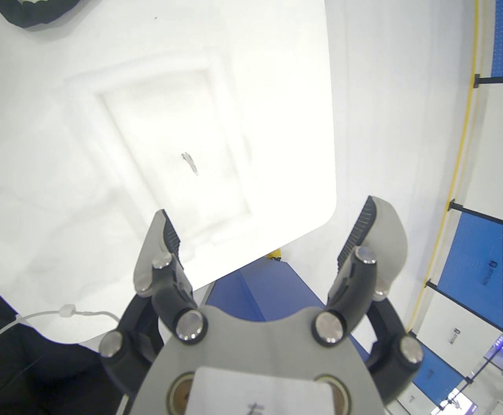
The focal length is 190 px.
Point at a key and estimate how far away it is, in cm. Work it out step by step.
Position in the image: (191, 161)
Opposite edges: (183, 153), (198, 171)
Apparent size = √((198 - 183)² + (171 - 153)²) = 23 px
Real size ≈ 3.4 cm
Distance from the camera = focal length × real size / apparent size = 190 × 3.4 / 23 = 28.1 cm
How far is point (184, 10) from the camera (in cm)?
21.8
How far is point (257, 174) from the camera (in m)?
0.340
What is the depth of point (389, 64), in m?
1.268
